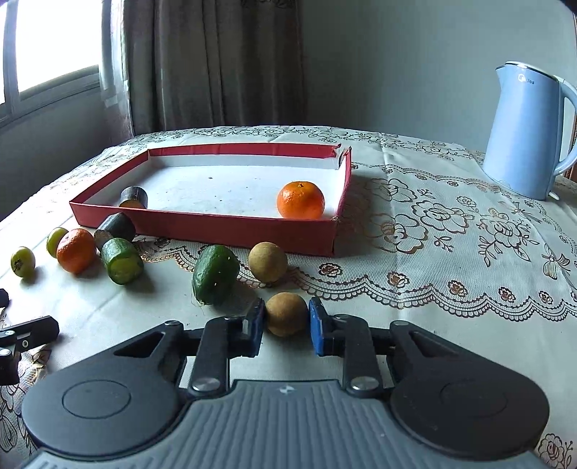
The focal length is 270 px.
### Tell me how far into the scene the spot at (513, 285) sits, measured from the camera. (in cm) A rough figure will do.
17 cm or so.

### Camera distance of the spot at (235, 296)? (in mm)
It's about 187 mm away.

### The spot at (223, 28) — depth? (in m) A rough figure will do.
Around 0.76 m.

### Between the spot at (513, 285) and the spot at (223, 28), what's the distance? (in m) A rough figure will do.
It's about 1.10 m.

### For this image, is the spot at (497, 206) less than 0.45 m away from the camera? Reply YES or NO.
YES.

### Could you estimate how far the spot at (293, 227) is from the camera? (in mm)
Looks like 203 mm.

